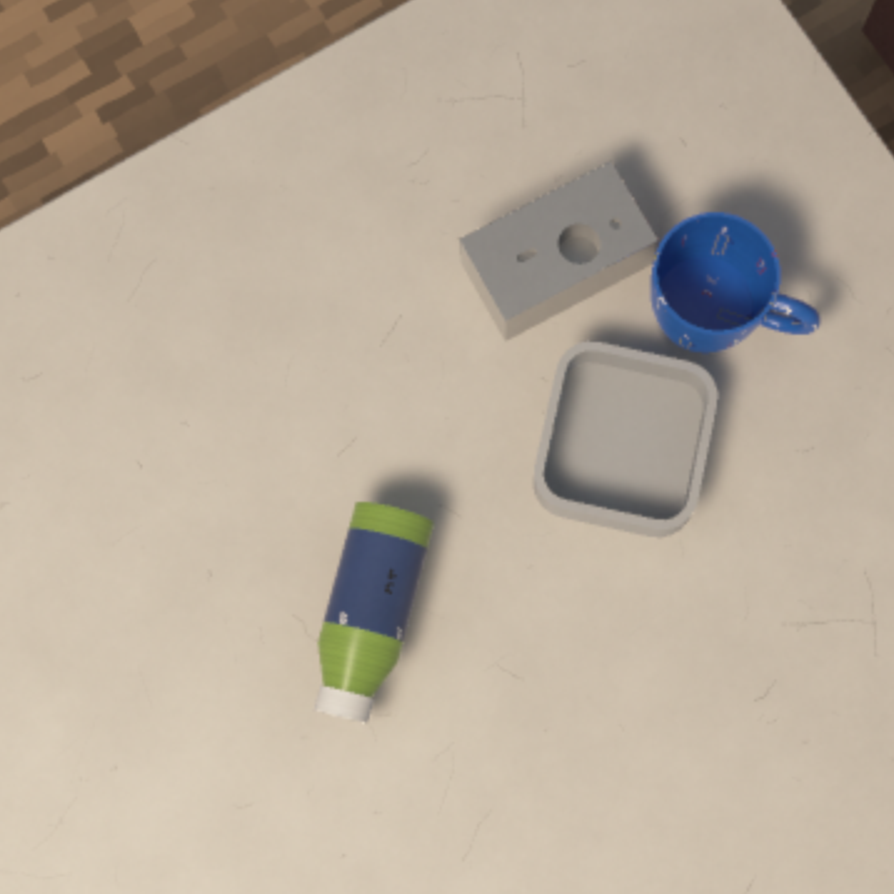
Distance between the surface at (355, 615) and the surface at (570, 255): 240 millimeters
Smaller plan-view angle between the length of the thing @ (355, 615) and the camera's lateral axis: 76 deg
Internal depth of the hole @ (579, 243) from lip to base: 22 millimeters
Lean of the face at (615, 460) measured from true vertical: 90 deg
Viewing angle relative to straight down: 12 deg
